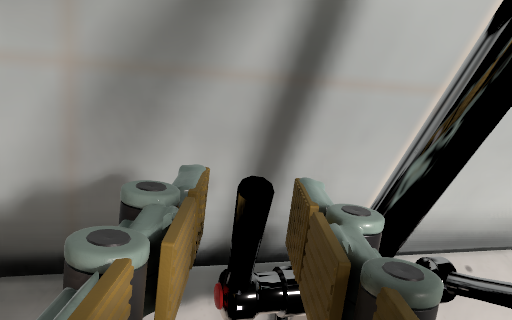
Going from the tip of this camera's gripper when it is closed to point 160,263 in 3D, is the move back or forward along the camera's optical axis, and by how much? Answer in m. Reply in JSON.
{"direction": "back", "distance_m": 0.069}

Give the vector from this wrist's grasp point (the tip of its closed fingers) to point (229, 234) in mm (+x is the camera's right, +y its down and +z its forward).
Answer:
(-15, 25, 134)

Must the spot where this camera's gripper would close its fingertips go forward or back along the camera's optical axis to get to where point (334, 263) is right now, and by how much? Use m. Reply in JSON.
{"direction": "back", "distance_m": 0.065}

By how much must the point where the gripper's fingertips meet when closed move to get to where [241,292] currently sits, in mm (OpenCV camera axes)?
(-4, 40, 42)

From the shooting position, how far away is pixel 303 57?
236mm

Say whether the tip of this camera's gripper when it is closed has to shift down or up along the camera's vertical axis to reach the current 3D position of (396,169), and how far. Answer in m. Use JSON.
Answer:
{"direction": "up", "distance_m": 0.022}

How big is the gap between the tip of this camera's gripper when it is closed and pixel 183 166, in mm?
39

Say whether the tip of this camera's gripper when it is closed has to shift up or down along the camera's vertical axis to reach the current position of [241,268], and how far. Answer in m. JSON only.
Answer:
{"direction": "down", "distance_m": 0.024}

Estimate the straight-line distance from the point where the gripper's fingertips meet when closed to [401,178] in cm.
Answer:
6.9

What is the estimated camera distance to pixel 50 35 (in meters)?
0.199

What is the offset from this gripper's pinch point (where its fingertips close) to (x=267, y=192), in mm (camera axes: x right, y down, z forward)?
(8, -13, -5)

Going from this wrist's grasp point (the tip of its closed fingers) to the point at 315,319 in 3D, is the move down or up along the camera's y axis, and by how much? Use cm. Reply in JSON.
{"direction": "down", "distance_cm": 2.2}

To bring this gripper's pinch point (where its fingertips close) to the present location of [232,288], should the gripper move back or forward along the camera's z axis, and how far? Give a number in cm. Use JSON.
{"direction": "forward", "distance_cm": 4.0}

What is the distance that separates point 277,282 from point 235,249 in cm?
4.9

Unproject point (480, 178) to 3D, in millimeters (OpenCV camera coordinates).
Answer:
(162, 13, 350)

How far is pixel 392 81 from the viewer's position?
0.855ft

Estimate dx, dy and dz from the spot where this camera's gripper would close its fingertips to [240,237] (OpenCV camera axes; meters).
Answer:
(-0.004, 0.007, 0.010)

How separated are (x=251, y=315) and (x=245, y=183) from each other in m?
0.086

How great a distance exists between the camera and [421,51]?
249 millimetres
